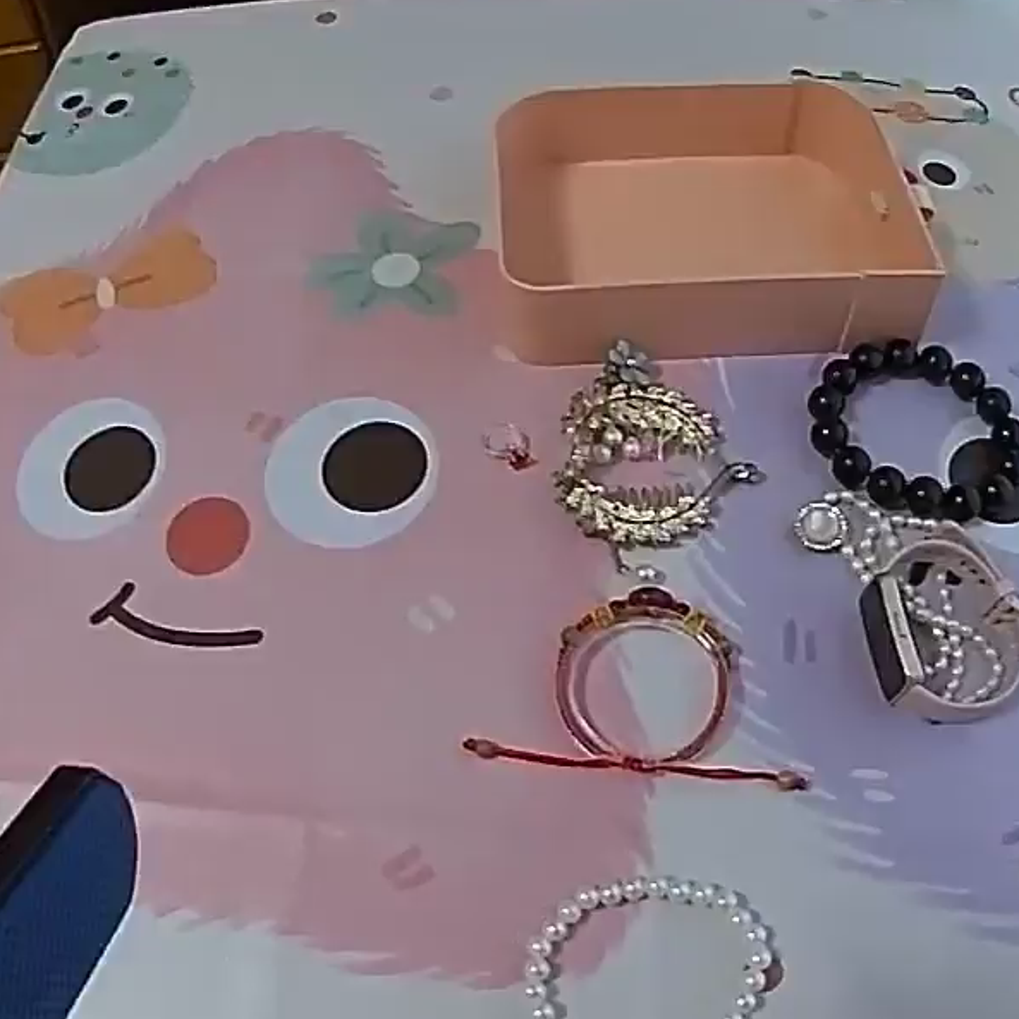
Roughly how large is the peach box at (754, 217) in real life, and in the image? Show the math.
Real size: about 18.5 cm
Endpoints: (500, 230), (918, 210)
Apparent size = sqrt((918 - 500)^2 + (230 - 210)^2) = 418 px
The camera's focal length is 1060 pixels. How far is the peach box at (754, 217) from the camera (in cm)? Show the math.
Depth = focal length * real size / apparent size = 1060 * 18.5 / 418 = 46.9 cm
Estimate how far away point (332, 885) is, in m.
0.323
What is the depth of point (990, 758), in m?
0.346
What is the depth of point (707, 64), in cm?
55.8
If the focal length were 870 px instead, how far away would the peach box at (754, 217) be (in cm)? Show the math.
Depth = focal length * real size / apparent size = 870 * 18.5 / 418 = 38.5 cm
